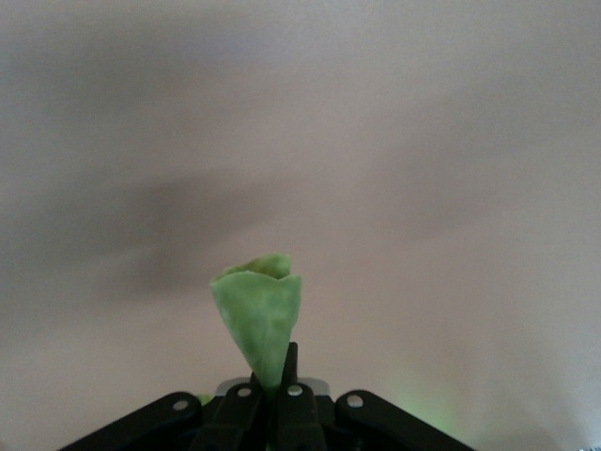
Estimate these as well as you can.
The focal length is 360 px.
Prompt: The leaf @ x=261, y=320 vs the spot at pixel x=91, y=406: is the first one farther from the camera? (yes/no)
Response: No.

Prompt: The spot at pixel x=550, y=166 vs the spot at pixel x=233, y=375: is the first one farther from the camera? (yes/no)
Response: No.

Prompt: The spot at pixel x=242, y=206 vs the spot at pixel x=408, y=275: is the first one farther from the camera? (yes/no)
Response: No.

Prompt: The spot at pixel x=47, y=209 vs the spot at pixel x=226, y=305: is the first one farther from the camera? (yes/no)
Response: Yes.

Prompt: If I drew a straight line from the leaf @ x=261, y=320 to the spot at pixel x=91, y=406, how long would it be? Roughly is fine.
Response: Around 390 millimeters.

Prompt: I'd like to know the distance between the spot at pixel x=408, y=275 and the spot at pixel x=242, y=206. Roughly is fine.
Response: Around 184 millimeters.

